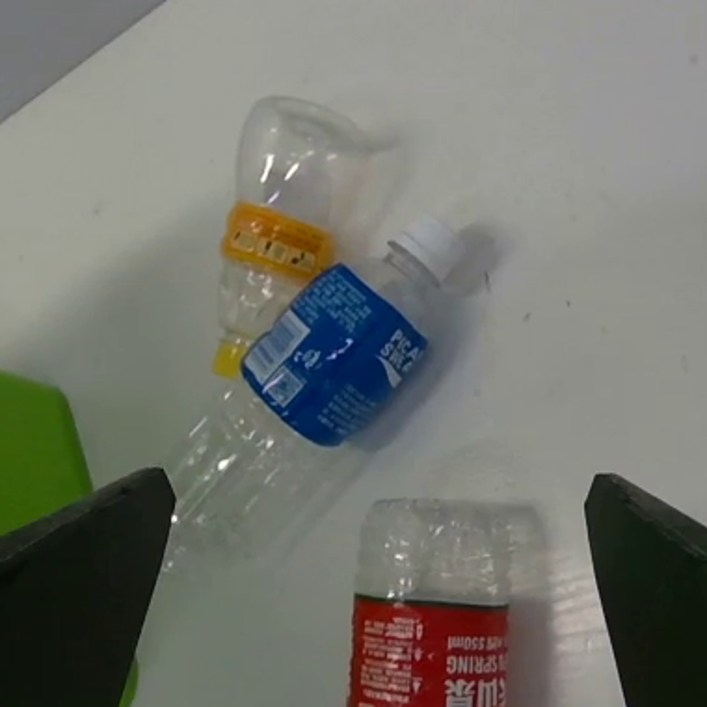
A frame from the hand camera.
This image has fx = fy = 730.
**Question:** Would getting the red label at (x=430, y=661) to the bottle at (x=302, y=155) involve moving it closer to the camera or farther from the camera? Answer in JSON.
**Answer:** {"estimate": "farther"}

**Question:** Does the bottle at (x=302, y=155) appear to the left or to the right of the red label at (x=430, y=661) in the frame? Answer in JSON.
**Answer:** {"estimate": "left"}

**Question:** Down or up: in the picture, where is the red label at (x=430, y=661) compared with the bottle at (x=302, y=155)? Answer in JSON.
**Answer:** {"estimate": "down"}

